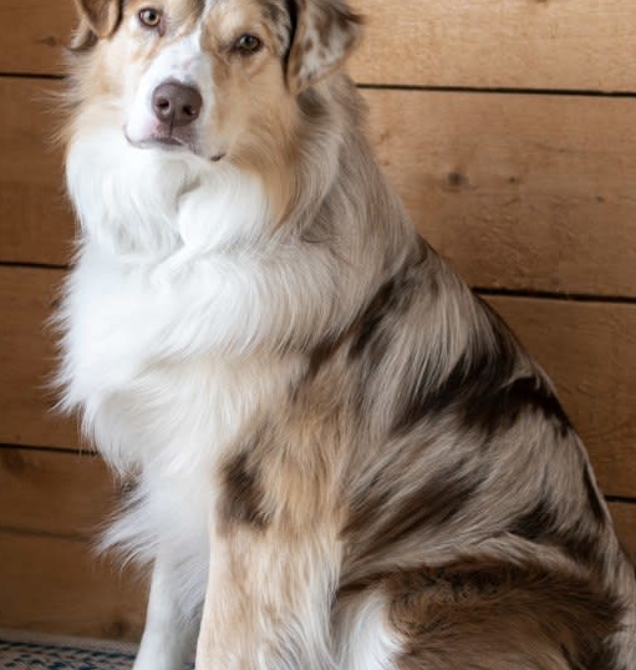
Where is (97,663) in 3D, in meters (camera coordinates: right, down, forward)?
(-0.40, 0.59, 2.96)

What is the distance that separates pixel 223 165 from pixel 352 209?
0.66ft

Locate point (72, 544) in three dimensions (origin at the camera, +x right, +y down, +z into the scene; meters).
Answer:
(-0.46, 0.39, 3.05)

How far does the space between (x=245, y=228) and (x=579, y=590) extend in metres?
0.72

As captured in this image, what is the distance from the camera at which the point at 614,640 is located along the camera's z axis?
8.05 ft

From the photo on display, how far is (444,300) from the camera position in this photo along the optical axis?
2.42 m

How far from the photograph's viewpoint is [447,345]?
2.41 m

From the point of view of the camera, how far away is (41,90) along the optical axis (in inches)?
115

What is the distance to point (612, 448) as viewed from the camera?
2769mm

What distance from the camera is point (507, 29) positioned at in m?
2.69

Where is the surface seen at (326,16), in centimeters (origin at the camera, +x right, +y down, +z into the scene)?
(1, -45, 230)

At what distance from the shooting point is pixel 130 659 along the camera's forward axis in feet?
9.80

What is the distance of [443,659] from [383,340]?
0.46 metres

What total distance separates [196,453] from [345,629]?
0.35 meters

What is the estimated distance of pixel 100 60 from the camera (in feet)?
7.74

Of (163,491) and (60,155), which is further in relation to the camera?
(60,155)

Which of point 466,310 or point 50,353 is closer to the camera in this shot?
point 466,310

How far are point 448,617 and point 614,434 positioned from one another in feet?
1.90

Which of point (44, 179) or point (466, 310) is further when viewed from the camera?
point (44, 179)

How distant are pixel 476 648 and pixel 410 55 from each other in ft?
3.30

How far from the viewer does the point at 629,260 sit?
2.71m
